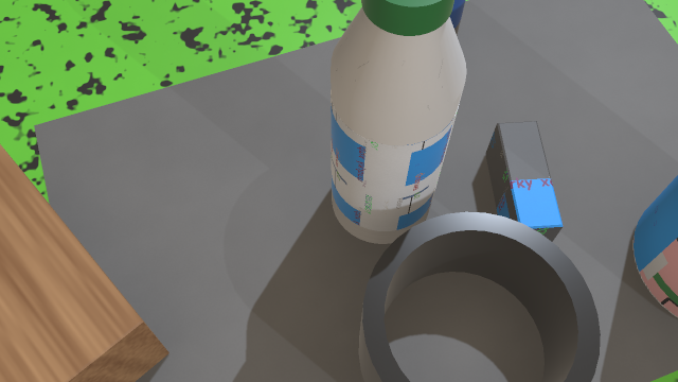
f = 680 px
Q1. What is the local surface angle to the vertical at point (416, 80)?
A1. Around 22 deg

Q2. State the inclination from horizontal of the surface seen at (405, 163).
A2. Around 90 deg

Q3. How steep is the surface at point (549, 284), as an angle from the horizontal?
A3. Around 90 deg

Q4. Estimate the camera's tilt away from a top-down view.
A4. Around 28 deg

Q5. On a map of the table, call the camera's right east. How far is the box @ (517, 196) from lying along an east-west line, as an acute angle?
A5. Around 86 deg

